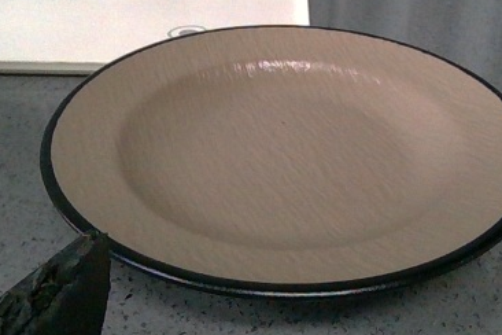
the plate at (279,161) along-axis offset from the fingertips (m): 0.16
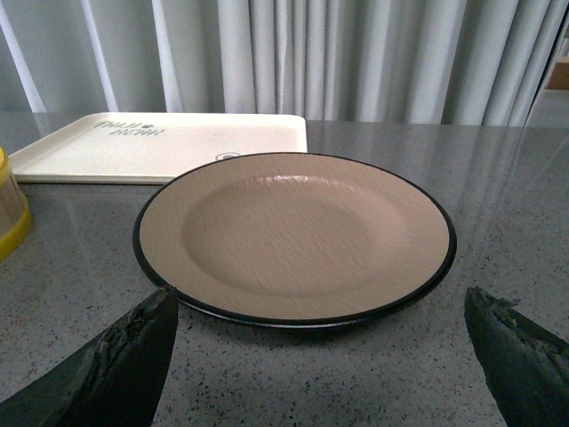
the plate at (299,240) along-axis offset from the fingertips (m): 0.16
